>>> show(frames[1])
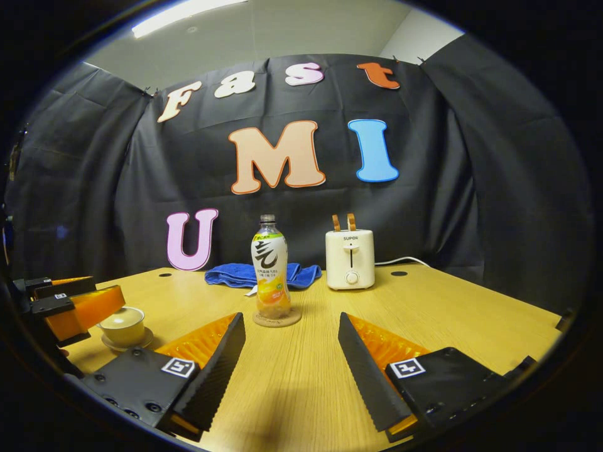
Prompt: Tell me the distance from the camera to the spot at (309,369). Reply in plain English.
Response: The spot at (309,369) is at a depth of 7.4 inches.

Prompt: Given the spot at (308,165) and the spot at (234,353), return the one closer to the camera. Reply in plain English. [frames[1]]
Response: Comparing the spot at (308,165) with the spot at (234,353), the nearer to the camera is the spot at (234,353).

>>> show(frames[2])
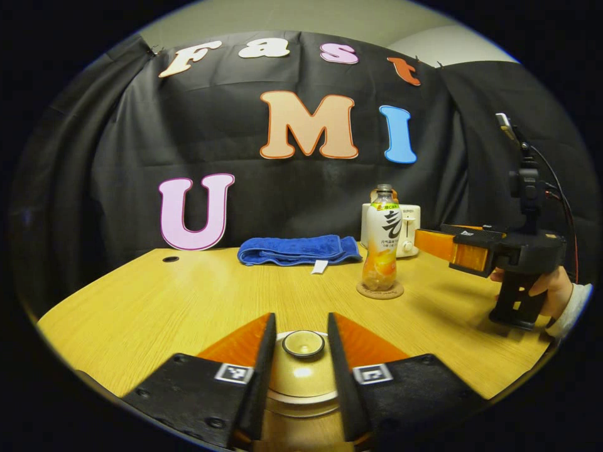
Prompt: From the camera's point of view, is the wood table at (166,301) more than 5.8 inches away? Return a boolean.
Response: True

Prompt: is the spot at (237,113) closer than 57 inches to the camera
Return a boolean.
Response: True

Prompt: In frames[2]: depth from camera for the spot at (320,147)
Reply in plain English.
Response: The spot at (320,147) sits 26.8 inches from the camera.

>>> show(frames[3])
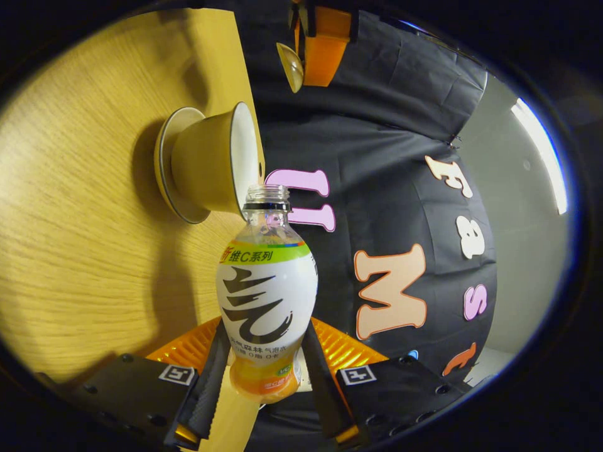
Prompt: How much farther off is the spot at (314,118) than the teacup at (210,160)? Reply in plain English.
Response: The depth offset of the spot at (314,118) relative to the teacup at (210,160) is 30.0 inches.

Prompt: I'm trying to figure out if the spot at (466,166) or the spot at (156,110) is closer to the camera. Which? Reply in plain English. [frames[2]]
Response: Checking the spot at (466,166) against the spot at (156,110), the one with less depth is the spot at (156,110).

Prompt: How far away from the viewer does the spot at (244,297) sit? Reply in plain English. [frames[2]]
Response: The picture puts the spot at (244,297) at a depth of 12.7 inches.

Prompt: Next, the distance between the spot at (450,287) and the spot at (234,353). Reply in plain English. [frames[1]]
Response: The segment joining the spot at (450,287) and the spot at (234,353) has a length of 20.7 inches.

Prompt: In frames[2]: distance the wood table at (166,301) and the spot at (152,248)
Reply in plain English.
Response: The Euclidean distance from the wood table at (166,301) to the spot at (152,248) measures 20.8 inches.

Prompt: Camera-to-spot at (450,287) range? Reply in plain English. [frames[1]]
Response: The spot at (450,287) has a depth from the camera of 15.5 inches.

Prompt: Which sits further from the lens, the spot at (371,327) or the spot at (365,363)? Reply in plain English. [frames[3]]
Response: Between the spot at (371,327) and the spot at (365,363), the one that lies farther from the camera is the spot at (371,327).

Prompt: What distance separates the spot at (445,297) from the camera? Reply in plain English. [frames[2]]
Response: The camera sees the spot at (445,297) at a depth of 11.1 inches.

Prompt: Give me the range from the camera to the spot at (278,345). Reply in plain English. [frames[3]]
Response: From where the picture was taken, the spot at (278,345) is about 3.8 inches away.

